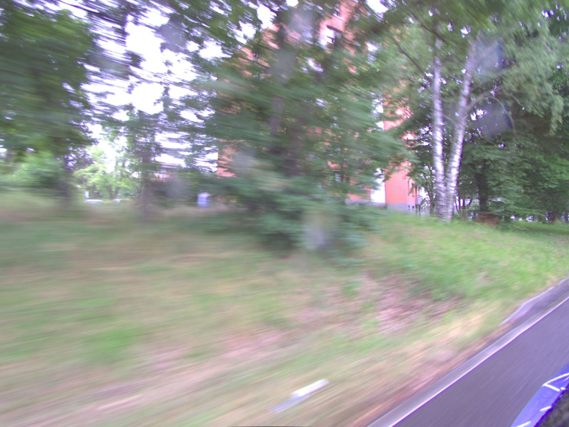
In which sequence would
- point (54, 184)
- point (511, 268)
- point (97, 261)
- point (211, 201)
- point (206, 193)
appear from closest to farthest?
point (97, 261)
point (206, 193)
point (211, 201)
point (511, 268)
point (54, 184)

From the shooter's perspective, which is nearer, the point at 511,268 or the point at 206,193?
the point at 206,193

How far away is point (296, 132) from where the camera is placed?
277 inches

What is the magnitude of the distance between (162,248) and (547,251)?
11.8 meters

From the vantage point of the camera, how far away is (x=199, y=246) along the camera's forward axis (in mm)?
5865

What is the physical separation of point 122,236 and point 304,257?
3161 mm

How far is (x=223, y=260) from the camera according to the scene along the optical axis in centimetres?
572

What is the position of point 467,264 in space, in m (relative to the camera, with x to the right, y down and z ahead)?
(3.76, 1.01, 7.42)

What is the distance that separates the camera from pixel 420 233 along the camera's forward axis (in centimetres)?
1004

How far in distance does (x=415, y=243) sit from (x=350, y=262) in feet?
11.0

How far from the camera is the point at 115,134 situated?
142ft

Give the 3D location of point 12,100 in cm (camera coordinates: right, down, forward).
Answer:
(-381, -153, 480)

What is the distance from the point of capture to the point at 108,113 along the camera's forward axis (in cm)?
456

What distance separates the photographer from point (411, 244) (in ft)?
29.5

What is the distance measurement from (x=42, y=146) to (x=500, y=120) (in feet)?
62.4

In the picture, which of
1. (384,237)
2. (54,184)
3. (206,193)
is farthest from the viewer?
(54,184)

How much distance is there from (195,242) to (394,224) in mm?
6499

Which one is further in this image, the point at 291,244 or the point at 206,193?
the point at 291,244

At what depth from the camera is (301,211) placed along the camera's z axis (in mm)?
6532

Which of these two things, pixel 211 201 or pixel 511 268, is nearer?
pixel 211 201

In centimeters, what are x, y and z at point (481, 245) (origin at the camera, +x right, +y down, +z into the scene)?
(548, 86, 1008)

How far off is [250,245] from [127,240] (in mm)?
2090

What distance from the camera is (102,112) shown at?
14.9ft
